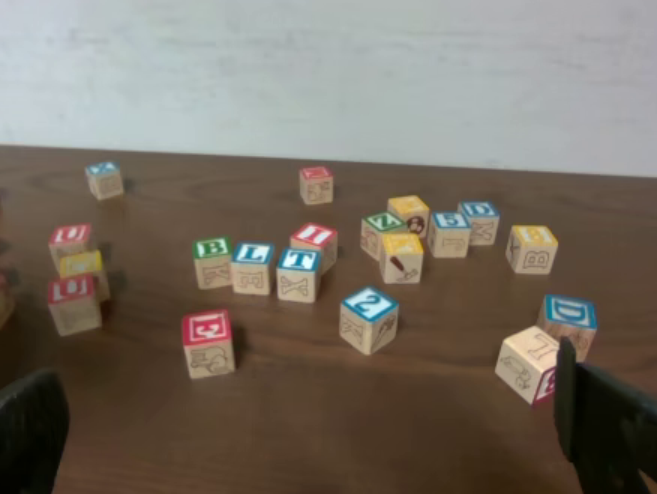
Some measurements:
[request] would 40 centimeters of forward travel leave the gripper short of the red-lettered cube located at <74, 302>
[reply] no
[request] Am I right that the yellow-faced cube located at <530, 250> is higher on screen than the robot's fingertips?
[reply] yes
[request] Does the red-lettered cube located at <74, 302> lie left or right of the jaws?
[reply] left
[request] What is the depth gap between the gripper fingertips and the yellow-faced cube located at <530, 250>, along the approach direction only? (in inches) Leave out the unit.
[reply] 11.5
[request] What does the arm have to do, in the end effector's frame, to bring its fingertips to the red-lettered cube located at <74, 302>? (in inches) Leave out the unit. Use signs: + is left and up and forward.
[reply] 6.5, -4.4, 8.6
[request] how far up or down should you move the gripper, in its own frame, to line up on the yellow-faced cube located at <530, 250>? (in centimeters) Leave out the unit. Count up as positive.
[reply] -10.5
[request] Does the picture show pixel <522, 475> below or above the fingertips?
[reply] below
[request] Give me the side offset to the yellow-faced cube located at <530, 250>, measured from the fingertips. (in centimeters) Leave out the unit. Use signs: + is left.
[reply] -18.3
